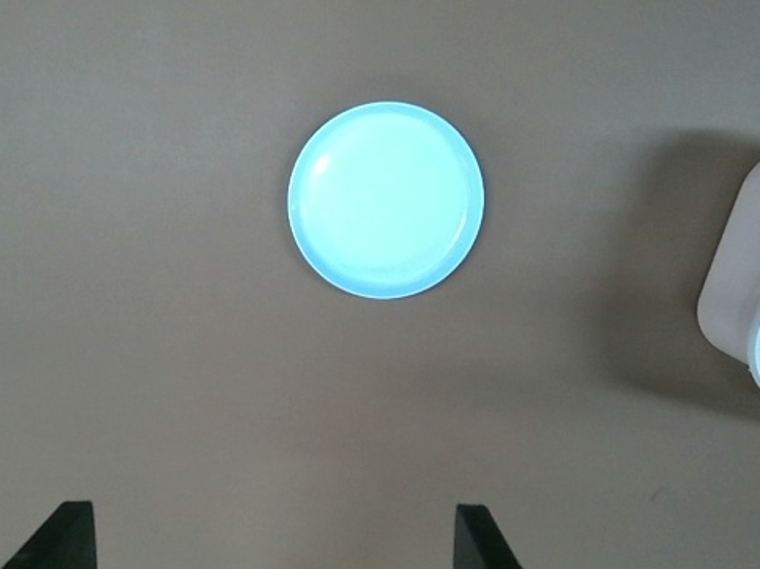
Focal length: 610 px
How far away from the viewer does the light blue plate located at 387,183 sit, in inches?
Somewhere near 23.2 inches.
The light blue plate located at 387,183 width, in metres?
Just about 0.185 metres.
